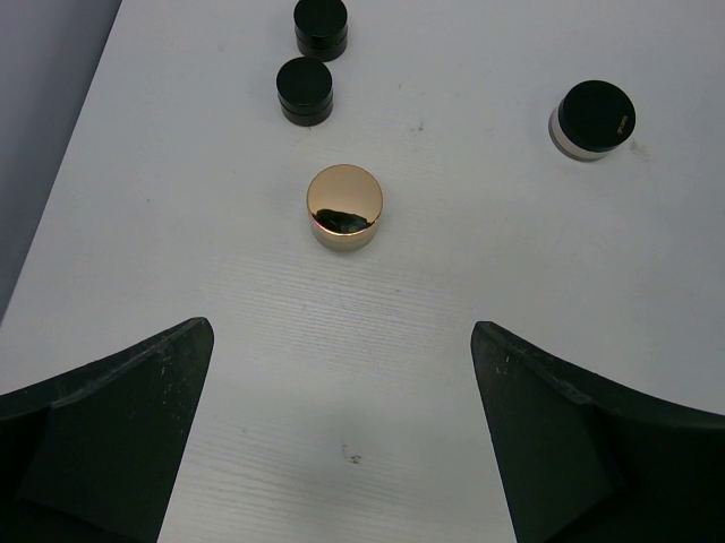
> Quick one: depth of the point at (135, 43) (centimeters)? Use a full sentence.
Measured from the camera, the point at (135, 43) is 38.5 centimeters away.
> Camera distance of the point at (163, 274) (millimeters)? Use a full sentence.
The point at (163, 274) lies at roughly 343 millimeters from the camera.
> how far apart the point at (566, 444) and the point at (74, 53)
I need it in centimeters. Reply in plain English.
Straight-line distance, the point at (566, 444) to the point at (74, 53): 48.4 centimeters.
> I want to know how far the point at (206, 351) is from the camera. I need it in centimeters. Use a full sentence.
The point at (206, 351) appears at a camera distance of 14.8 centimeters.
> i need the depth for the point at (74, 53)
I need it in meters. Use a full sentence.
In this image, the depth of the point at (74, 53) is roughly 0.391 meters.
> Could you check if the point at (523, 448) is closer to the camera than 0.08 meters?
no
